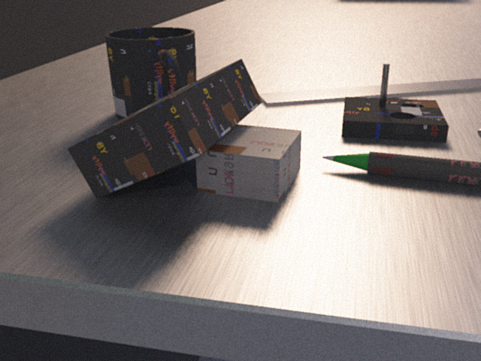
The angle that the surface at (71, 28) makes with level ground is 90 deg.
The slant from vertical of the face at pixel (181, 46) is 0 deg.
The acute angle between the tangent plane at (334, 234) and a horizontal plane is 0 deg.
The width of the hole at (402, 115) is 0.019 m.
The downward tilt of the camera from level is 24 deg.
